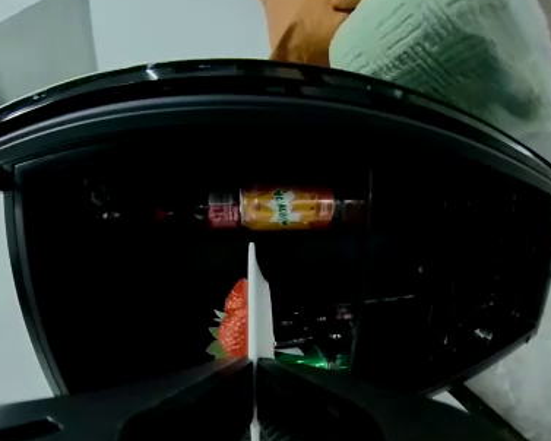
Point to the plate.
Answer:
(252, 300)

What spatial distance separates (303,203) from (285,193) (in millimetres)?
24

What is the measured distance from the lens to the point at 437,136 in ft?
0.531

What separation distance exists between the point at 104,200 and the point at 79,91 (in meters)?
0.139

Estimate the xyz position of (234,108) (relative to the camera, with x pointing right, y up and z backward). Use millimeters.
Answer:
(-24, 70, -132)

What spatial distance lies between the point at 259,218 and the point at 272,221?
1.6 cm

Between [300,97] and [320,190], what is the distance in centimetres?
13.9

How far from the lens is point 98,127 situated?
118 mm

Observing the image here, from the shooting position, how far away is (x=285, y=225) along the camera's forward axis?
267 mm

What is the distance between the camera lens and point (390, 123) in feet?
0.499

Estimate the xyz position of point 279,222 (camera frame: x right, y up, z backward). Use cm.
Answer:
(0.5, -0.2, -26.3)

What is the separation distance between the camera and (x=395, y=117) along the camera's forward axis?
0.152 metres

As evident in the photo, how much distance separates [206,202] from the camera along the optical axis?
308 mm

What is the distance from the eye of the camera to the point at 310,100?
5.47 inches

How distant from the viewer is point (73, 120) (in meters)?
0.109
